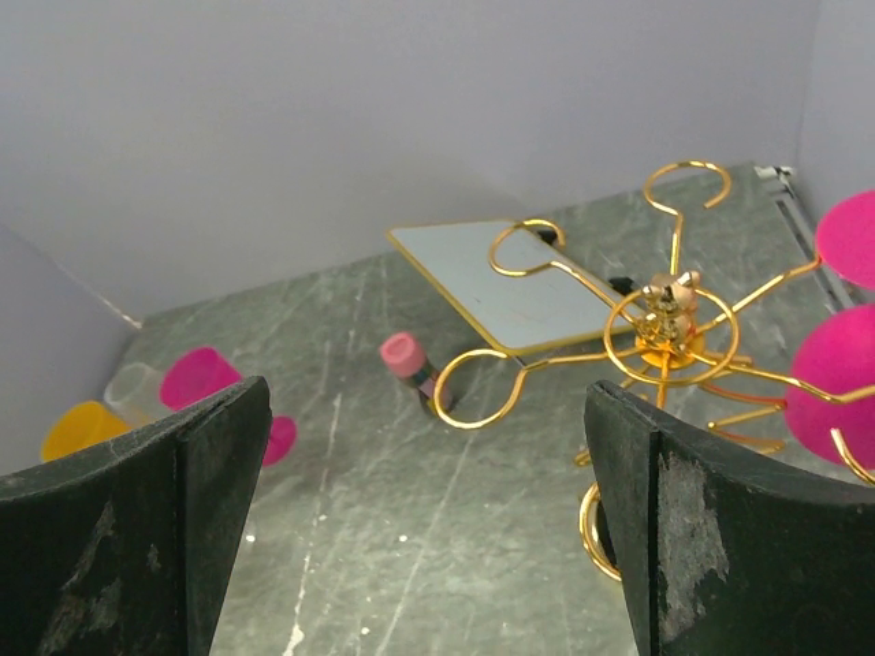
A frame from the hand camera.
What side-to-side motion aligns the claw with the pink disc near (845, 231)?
20.2 cm to the right
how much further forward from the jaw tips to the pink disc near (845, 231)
about 12.4 cm
